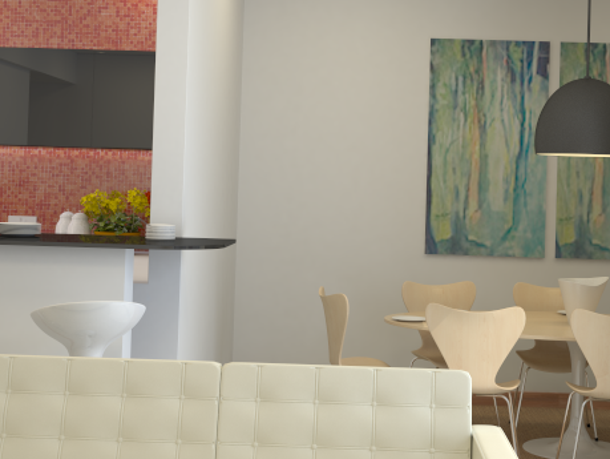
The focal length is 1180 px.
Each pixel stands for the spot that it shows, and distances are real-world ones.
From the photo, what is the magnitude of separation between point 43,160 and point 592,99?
3.89 metres

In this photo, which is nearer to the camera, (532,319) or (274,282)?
(532,319)

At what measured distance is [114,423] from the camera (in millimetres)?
3708

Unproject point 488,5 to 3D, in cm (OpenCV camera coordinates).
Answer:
(128, -156, 811)

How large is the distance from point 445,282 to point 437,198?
23.0 inches

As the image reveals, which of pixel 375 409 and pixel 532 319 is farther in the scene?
pixel 532 319

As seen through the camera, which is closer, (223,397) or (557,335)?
(223,397)

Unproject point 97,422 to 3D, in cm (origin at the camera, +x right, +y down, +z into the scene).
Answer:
(-64, 59, 371)

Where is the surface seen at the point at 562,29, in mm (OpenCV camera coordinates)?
(1800, -1390, 8092)

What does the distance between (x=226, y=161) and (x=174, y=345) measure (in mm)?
1970

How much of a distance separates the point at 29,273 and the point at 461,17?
4.08 m

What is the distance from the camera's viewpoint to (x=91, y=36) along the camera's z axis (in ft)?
27.1

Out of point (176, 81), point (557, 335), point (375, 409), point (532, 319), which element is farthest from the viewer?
point (532, 319)

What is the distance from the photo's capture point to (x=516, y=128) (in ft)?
26.6

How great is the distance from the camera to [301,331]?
8267 mm

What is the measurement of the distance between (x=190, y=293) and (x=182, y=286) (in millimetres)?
283

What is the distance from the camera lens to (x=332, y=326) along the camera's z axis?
661cm

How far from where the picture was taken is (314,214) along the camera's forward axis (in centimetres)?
823

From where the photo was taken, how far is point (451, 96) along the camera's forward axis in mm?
8134

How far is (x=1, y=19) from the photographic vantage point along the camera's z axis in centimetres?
829

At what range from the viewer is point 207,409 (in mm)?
3705

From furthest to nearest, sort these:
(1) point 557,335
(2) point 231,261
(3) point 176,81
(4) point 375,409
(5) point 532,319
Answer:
(2) point 231,261 > (5) point 532,319 > (1) point 557,335 > (3) point 176,81 > (4) point 375,409

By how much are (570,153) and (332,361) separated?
69.8 inches
